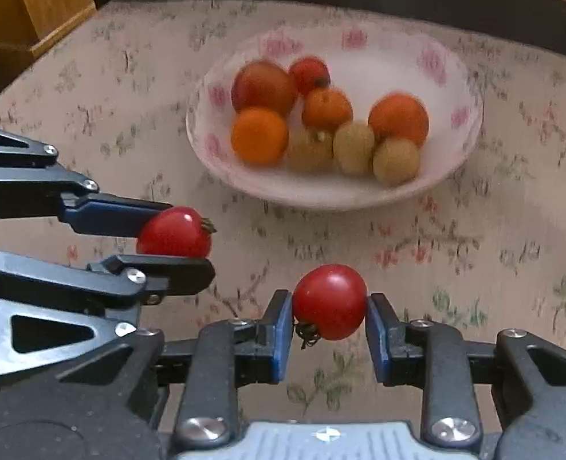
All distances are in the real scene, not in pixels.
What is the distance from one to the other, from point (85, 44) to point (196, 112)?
24.8 centimetres

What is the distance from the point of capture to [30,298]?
112mm

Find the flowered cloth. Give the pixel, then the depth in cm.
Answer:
(523, 241), 20.5 cm

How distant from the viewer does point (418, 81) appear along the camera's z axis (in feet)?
0.89

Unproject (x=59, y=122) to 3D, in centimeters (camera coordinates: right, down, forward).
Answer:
(-19.4, -8.8, 32.2)

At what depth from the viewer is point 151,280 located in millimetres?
150

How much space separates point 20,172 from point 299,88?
0.18 meters

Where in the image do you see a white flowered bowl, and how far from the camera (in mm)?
(454, 126), 232 mm

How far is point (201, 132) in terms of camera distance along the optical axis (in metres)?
0.25

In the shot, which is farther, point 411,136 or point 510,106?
point 510,106

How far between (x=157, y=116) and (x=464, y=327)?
253 mm

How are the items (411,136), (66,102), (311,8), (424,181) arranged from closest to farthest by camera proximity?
(424,181)
(411,136)
(66,102)
(311,8)

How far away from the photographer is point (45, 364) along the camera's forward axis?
92 mm

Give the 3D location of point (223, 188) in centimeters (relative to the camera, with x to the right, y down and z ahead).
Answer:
(-3.6, -2.5, 25.8)

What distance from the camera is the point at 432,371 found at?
75mm

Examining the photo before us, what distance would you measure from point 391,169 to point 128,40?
321 mm

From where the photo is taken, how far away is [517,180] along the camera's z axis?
22.7 centimetres

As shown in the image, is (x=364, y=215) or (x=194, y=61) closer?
(x=364, y=215)

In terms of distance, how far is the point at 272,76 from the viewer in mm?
248
